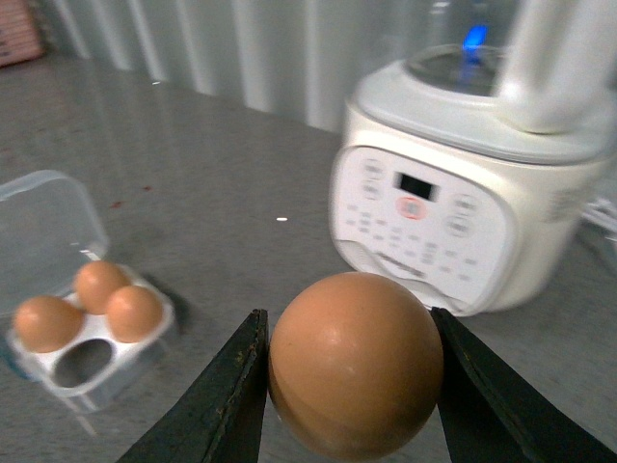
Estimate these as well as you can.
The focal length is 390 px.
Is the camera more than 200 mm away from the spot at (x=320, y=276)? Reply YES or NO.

YES

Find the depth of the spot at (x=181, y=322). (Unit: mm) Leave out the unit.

351

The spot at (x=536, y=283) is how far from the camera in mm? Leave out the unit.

307

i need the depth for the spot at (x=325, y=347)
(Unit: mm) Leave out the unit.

78

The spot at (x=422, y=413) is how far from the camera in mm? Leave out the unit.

79

